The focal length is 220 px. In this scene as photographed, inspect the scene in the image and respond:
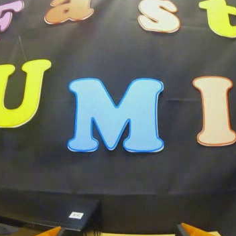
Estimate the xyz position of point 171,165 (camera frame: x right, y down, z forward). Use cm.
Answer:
(18.8, 18.6, 71.1)

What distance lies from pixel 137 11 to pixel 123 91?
1.532 ft

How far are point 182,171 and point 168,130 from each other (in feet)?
0.569

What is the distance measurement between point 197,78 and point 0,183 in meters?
0.907

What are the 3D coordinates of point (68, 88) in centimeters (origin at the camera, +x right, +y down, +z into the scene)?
(-18.5, -13.0, 79.3)

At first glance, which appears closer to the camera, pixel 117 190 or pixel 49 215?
pixel 49 215

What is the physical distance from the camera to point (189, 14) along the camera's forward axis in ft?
2.819

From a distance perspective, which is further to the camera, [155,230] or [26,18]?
[26,18]

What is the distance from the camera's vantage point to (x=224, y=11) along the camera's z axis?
868mm

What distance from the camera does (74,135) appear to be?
0.753 m

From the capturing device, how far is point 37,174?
28.95 inches

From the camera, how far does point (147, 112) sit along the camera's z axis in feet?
2.474

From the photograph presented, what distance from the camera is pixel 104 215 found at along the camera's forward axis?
68.4 cm

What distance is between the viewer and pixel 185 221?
65.8cm

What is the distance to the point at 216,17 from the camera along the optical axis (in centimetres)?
85.4

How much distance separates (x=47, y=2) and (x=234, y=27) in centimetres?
92.8

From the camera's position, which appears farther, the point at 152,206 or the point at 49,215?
the point at 152,206
